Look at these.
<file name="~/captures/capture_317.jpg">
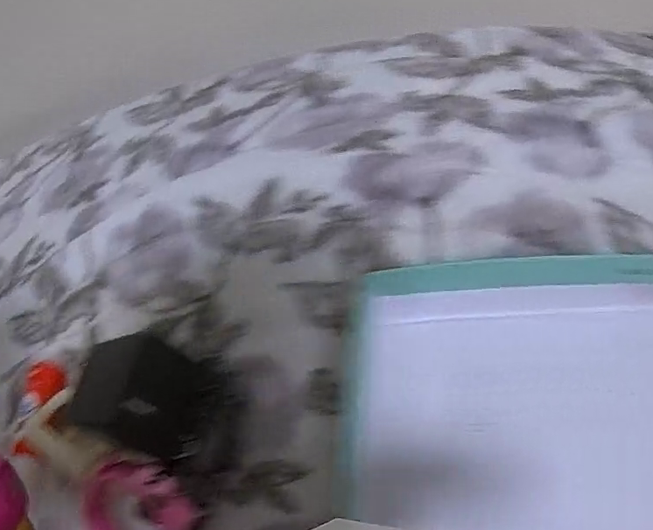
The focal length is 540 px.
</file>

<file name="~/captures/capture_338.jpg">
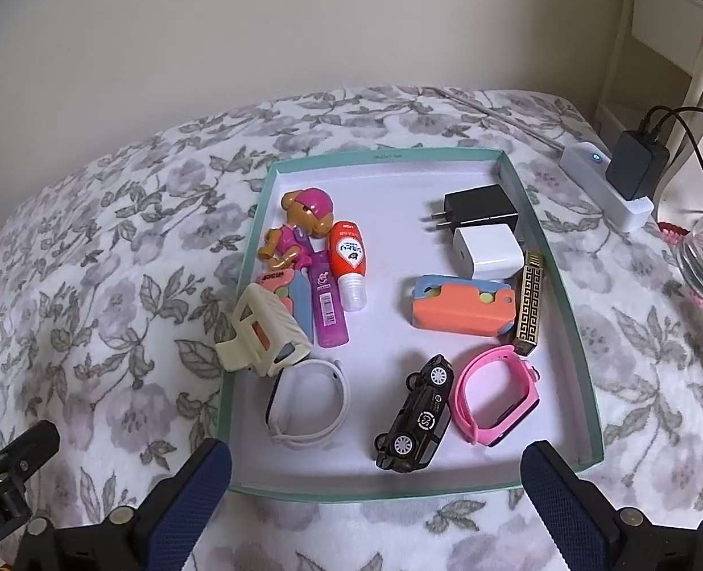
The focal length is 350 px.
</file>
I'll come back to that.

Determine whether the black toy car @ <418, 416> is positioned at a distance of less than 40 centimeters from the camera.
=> yes
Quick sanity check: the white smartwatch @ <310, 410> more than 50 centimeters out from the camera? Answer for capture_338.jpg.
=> no
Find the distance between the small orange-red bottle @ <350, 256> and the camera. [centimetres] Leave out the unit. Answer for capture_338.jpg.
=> 25.6
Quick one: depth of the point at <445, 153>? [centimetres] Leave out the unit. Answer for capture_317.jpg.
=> 27.9
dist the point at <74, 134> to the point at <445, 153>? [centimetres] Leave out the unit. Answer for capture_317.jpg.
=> 34.4
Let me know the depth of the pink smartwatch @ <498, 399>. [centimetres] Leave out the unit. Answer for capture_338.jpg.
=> 20.1
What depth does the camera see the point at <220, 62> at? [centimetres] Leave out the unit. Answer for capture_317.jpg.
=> 41.7
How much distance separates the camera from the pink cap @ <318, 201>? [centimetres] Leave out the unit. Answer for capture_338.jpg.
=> 27.6
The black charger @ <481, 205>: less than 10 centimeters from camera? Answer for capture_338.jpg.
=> no
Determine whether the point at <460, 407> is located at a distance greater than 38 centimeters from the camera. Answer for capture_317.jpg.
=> no
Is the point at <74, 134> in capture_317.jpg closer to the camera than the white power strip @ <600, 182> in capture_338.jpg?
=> no
